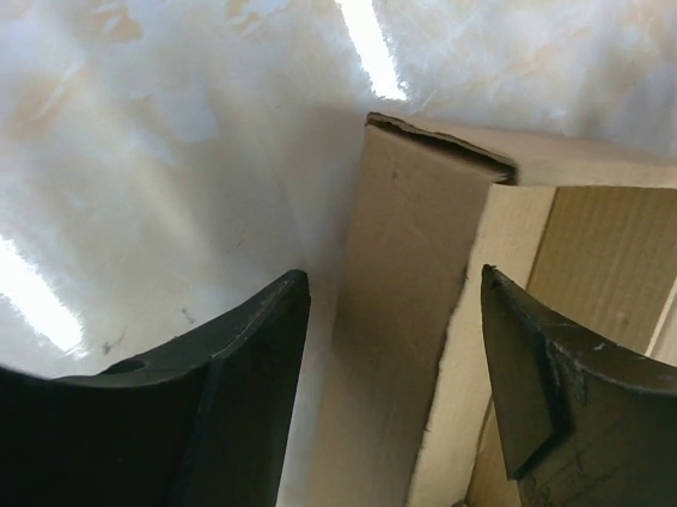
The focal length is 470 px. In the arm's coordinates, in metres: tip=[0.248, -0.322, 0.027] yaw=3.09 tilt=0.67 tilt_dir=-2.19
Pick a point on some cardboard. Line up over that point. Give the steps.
Cardboard: at (591, 223)
Where the gripper would land: (376, 264)
Offset right in the image ≈ 0.071 m
Offset up in the image ≈ 0.013 m
Image right, in the arm's axes = (cos(yaw), sin(yaw)) = (cos(3.09), sin(3.09)) = (-0.999, 0.052)
Image up, in the arm's axes = (-sin(yaw), cos(yaw)) = (-0.052, -0.999)
Move = offset right × image right + offset up × image up = 0.071 × (-0.999, 0.052) + 0.013 × (-0.052, -0.999) = (-0.072, -0.009) m
Goal = tip + move = (0.248, -0.322) + (-0.072, -0.009) = (0.176, -0.331) m
Length of the move = √((-0.072)² + (-0.009)²) = 0.073 m
Lined up before the move (within 0.02 m)? 0.073 ≥ 0.02, so no
